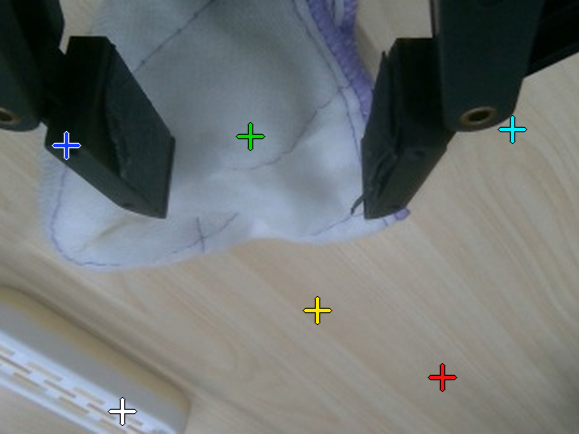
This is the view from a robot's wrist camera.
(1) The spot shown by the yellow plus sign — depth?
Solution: about 218 mm
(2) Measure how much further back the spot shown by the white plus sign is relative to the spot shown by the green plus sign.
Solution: about 124 mm
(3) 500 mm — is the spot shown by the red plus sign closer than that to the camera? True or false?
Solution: true
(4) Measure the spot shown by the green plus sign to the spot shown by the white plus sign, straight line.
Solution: about 224 mm
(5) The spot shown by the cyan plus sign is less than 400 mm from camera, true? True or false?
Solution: true
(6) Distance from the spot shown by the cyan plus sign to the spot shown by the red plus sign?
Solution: about 162 mm
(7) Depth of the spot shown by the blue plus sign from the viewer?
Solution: about 69 mm
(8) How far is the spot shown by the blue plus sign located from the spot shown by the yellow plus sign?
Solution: about 171 mm
